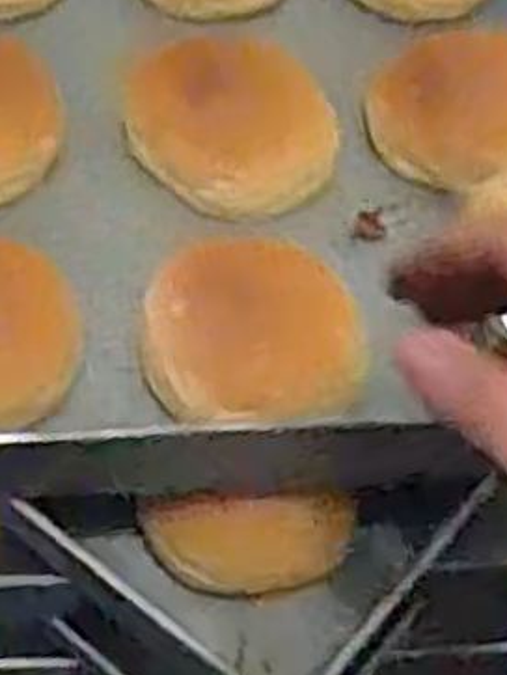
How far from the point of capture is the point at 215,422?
49.0 cm

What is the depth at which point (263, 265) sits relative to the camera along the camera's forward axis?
0.533 meters

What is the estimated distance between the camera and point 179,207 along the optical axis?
1.943ft

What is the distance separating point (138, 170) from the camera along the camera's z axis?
595mm

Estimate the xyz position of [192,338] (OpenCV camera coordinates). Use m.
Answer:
(-0.026, 0.000, 0.509)

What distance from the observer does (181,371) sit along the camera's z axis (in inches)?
19.87

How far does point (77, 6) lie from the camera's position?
65.0cm

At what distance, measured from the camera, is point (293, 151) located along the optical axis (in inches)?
23.65

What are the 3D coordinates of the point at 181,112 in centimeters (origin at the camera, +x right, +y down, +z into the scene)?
(-3.6, -11.1, 60.4)

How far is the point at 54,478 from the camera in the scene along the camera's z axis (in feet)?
1.751

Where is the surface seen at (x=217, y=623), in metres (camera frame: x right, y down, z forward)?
(-0.016, 0.125, 0.537)

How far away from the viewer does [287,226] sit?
591 mm
